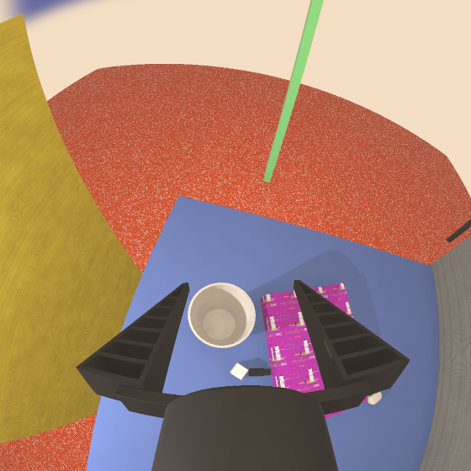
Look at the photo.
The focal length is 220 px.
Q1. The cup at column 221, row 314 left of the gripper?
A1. Yes.

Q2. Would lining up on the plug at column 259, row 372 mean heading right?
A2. Yes.

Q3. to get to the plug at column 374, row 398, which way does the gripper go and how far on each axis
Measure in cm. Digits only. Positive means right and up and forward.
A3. (+26.5, -30.1, +2.3)

